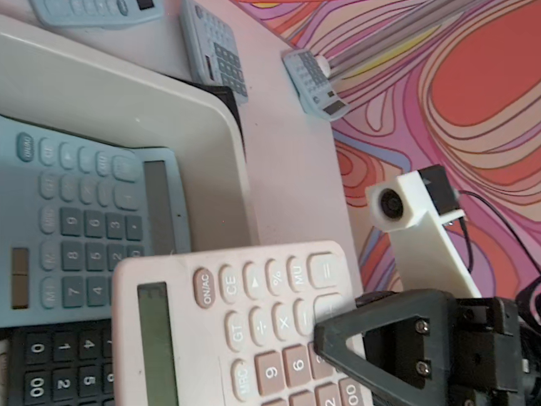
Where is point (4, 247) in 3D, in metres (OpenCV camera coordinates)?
(-0.151, 0.024, 0.217)

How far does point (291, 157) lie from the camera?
70.9 centimetres

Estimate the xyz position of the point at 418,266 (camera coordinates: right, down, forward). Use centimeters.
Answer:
(9.7, 4.0, 30.5)

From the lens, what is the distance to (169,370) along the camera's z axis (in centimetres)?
18.1

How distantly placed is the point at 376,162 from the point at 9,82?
2.493 ft

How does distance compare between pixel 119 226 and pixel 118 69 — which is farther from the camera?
pixel 119 226

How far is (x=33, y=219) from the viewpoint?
23.5 centimetres

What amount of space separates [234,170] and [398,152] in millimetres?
615

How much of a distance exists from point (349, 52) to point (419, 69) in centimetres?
15.0

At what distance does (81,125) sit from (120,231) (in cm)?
7.8

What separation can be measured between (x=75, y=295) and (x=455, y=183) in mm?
715

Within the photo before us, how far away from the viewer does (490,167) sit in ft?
2.543

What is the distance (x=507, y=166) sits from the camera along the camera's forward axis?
76.0 centimetres

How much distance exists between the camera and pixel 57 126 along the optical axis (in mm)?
276

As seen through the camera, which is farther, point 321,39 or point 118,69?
point 321,39

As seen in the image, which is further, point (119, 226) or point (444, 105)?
point (444, 105)

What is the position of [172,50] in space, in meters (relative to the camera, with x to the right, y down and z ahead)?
(-0.129, -0.183, 0.528)

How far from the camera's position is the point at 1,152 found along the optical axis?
0.752 ft

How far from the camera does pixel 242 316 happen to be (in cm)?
21.0

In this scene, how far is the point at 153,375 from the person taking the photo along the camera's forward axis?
17.5 centimetres

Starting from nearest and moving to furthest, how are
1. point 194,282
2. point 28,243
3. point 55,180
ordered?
point 194,282 → point 28,243 → point 55,180

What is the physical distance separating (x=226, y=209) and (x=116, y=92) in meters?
0.116

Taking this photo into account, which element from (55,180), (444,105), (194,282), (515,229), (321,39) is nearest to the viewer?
(194,282)
